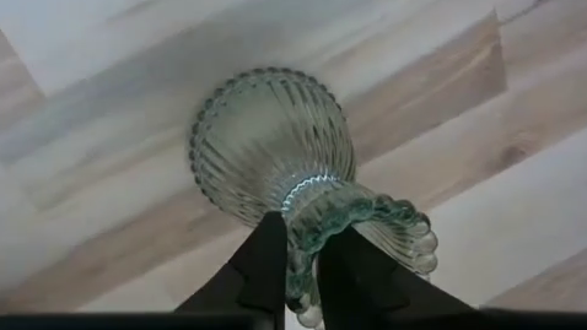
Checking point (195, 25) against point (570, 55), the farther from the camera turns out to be point (570, 55).
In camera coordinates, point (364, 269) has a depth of 73 mm.
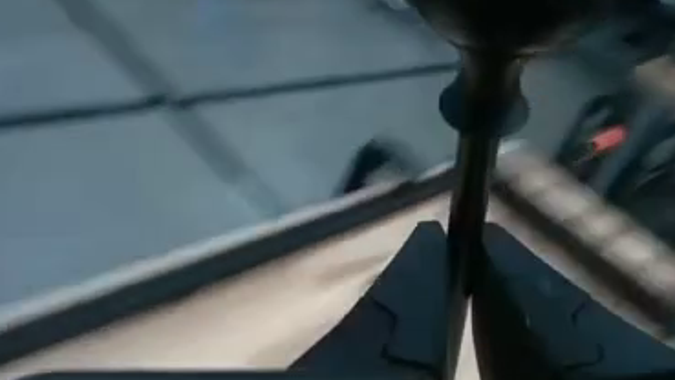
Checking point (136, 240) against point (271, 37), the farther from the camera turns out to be point (271, 37).
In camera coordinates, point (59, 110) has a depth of 2109 mm.
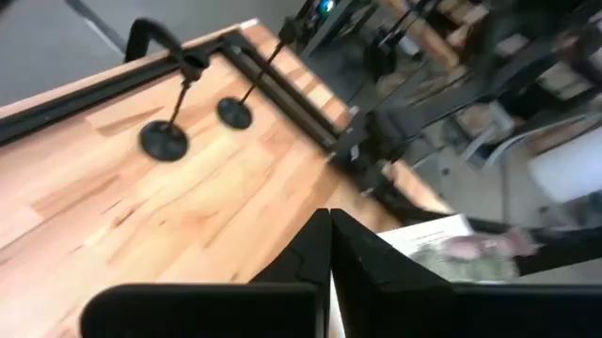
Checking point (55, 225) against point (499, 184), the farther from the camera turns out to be point (499, 184).
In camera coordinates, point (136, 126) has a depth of 447 mm.
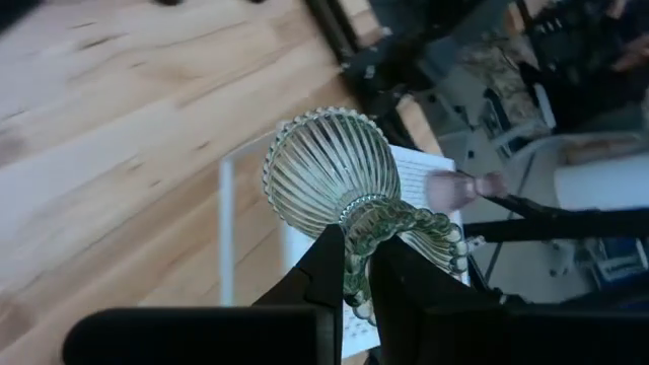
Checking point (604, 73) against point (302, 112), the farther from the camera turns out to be point (604, 73).
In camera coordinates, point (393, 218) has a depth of 100 mm.
